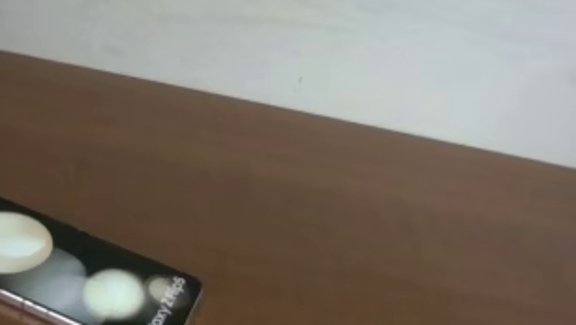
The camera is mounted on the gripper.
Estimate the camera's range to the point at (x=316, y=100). around 64.9 centimetres
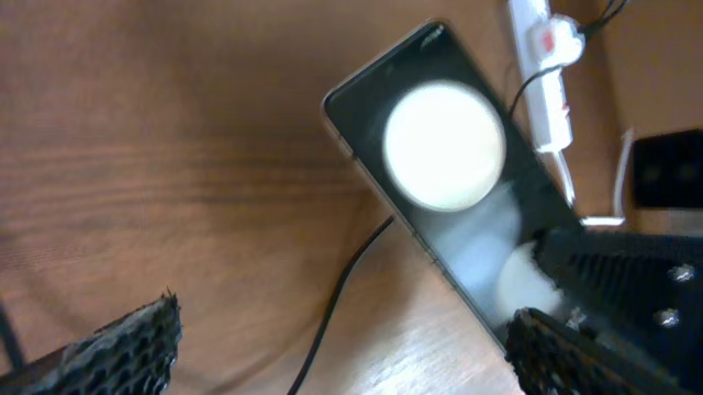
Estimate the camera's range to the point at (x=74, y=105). around 16.2 centimetres
